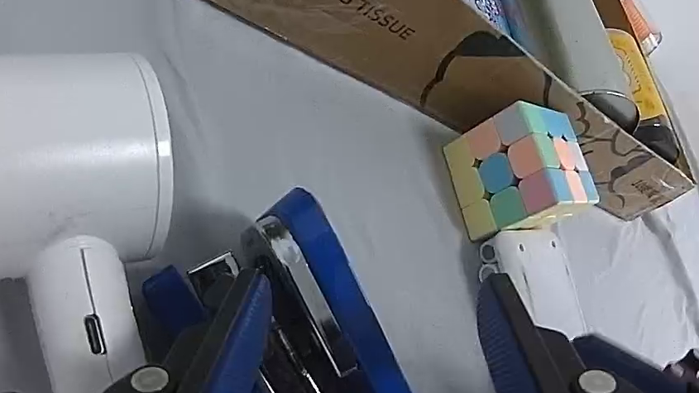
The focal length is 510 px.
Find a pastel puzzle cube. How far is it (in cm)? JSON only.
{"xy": [518, 170], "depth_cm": 24.4}
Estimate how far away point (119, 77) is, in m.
0.106
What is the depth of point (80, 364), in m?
0.088
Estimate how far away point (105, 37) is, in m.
0.168
